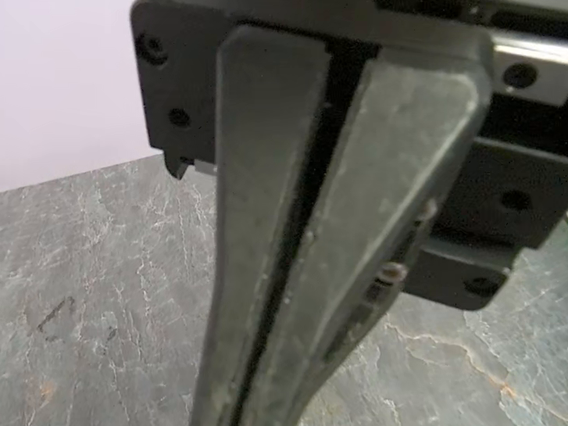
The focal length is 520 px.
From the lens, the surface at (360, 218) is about 9.2 centimetres away.
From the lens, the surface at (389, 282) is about 11.5 centimetres away.
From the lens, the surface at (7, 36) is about 57.7 centimetres away.
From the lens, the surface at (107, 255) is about 48.6 centimetres away.
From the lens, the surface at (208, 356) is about 8.8 centimetres away.
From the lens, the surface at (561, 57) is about 11.2 centimetres away.
